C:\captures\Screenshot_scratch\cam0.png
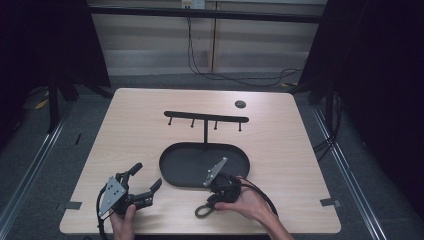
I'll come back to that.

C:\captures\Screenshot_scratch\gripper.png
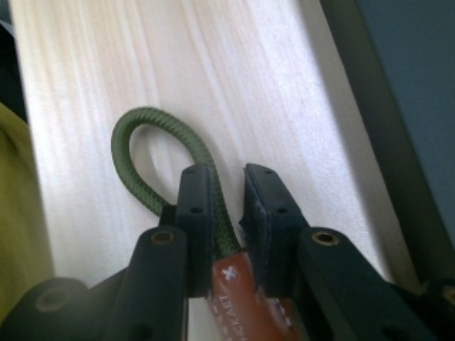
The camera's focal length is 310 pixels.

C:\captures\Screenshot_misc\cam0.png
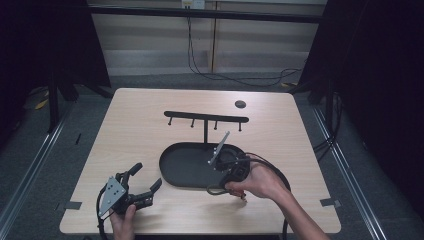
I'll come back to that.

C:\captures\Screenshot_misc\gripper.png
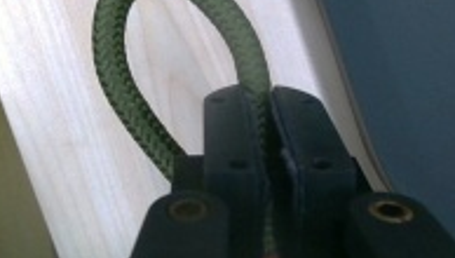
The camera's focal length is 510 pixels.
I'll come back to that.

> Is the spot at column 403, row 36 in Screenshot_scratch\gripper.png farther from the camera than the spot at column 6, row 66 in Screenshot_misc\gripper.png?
Nope
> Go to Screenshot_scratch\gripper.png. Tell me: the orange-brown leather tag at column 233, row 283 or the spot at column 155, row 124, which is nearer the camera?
The orange-brown leather tag at column 233, row 283
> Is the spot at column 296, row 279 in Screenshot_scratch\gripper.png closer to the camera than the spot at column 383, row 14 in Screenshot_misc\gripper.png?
Yep
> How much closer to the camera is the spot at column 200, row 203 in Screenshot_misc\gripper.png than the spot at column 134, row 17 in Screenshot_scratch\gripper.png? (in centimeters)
5.9 centimetres
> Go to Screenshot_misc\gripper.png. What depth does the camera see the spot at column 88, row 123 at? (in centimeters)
20.1 centimetres
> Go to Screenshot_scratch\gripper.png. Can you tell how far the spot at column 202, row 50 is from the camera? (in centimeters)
12.6 centimetres
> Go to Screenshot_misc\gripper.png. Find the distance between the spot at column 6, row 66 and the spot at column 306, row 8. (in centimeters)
12.1 centimetres
